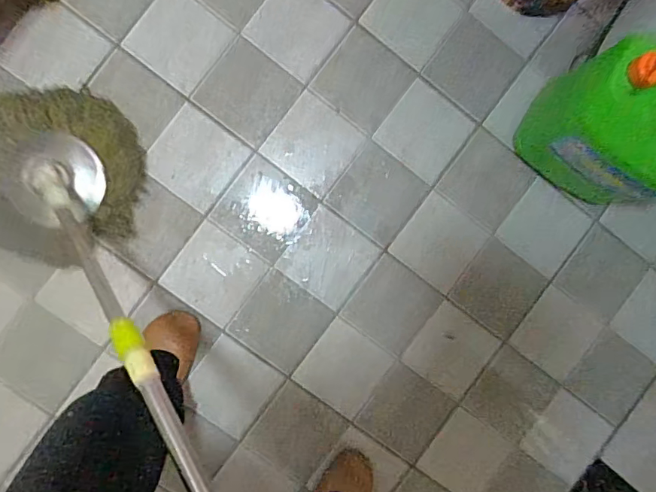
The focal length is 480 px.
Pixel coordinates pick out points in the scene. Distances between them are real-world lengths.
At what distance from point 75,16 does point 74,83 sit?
0.115m

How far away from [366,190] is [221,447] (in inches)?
21.02

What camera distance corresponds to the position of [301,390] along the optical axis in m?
0.903

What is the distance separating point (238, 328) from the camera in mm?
899

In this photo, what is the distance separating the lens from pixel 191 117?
889mm

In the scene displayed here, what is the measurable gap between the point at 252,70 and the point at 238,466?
2.322 ft

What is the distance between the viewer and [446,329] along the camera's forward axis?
912 millimetres

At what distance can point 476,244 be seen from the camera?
0.911m

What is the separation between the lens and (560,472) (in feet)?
3.501

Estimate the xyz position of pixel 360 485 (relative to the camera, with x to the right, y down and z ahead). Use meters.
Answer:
(0.062, 0.447, 0.902)

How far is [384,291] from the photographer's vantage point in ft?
2.989

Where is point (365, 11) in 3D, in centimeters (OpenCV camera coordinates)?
(7.2, -43.5, 89.7)

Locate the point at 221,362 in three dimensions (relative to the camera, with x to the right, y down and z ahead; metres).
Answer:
(-0.191, 0.212, 0.897)

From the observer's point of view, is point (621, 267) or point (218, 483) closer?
point (218, 483)

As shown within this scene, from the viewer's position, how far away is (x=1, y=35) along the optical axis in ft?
2.830

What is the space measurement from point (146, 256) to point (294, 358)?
1.053ft

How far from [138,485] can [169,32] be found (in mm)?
733

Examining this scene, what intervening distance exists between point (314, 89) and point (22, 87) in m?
0.489

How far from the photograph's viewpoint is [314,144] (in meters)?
0.901
